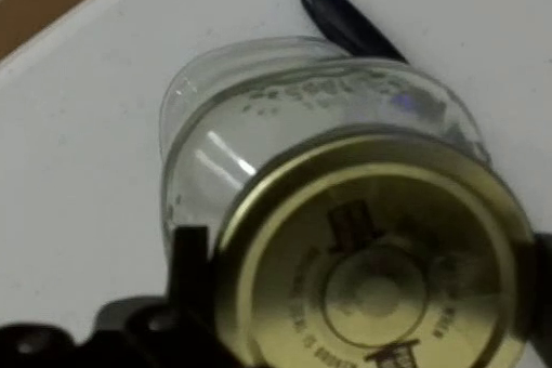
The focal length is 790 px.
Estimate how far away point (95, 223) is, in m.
0.328
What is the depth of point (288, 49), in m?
0.319
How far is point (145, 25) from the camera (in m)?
0.314
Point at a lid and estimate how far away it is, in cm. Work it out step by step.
Position in the image: (373, 241)
Endpoints: (250, 184), (511, 366)
Apparent size = √((511 - 250)² + (366 - 184)²) = 318 px
Physical size ≈ 6.3 cm
Depth = focal length · physical size / apparent size = 790 · 6.3 / 318 = 15.7 cm
